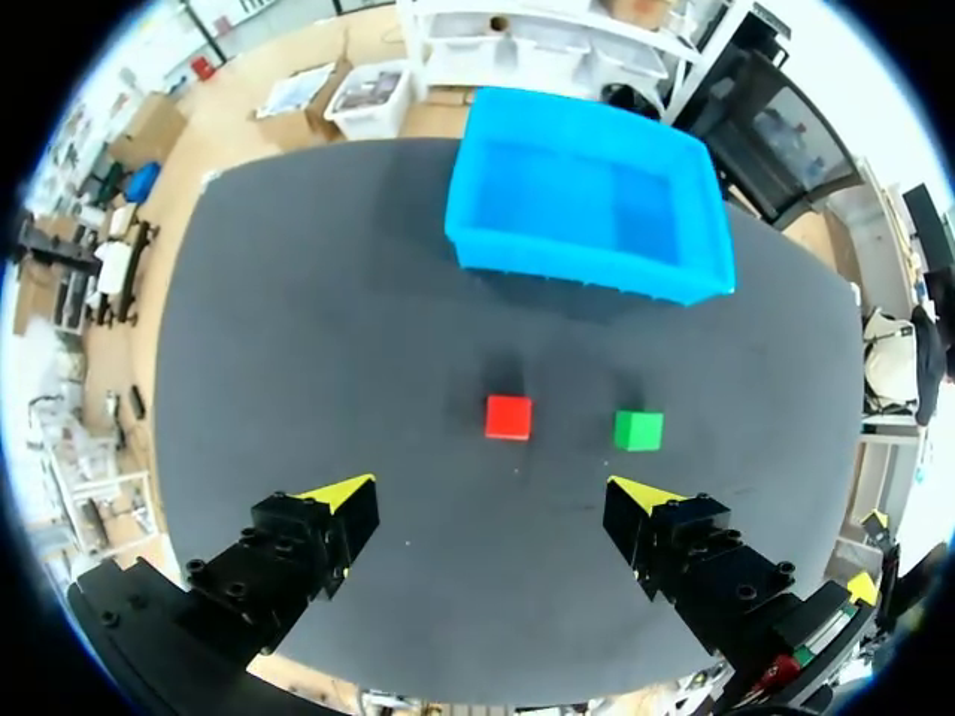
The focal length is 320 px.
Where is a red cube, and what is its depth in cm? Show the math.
Pixel: (509, 410)
Opposite edges: (487, 416), (530, 419)
Apparent span = √((530 - 487)² + (419 - 416)²) = 43 px
Physical span ≈ 3.1 cm
Depth = focal length · physical span / apparent span = 320 · 3.1 / 43 = 23.1 cm
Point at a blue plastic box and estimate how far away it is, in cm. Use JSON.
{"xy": [575, 190], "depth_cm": 26.4}
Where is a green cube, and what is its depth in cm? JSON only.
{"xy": [637, 431], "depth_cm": 22.4}
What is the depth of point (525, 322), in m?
0.254
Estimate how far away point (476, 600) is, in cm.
23.6
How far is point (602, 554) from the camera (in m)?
0.243
